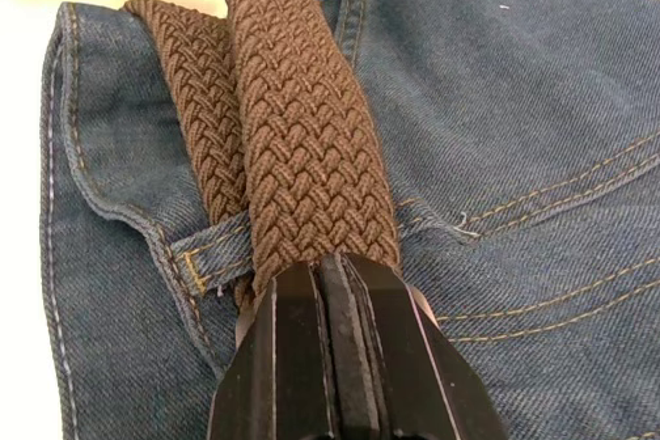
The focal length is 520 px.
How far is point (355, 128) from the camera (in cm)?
11.2
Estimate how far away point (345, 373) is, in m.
0.061
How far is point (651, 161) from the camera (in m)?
0.149
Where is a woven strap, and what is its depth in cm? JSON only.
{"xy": [282, 143], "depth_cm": 10.7}
